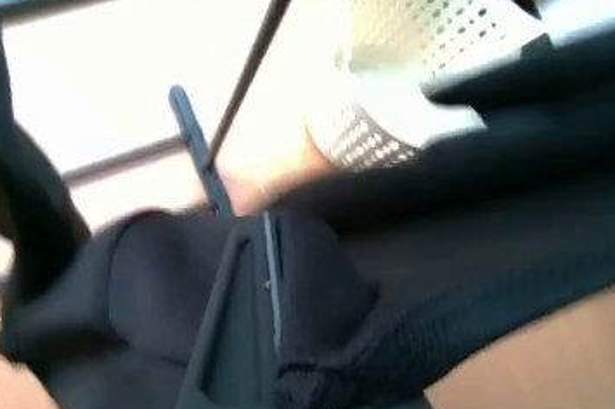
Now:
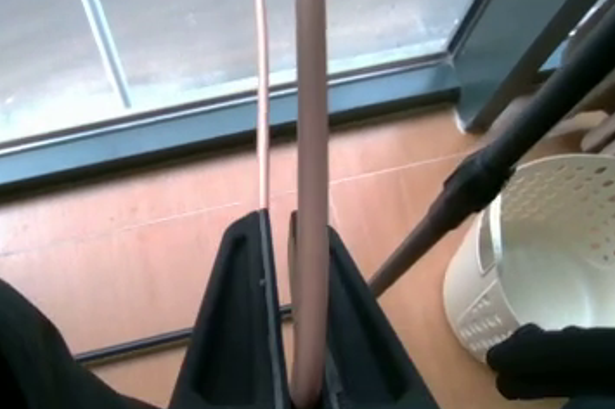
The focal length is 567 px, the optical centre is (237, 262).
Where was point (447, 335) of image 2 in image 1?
[318, 158]
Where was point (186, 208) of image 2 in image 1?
[61, 58]
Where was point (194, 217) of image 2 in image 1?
[72, 66]
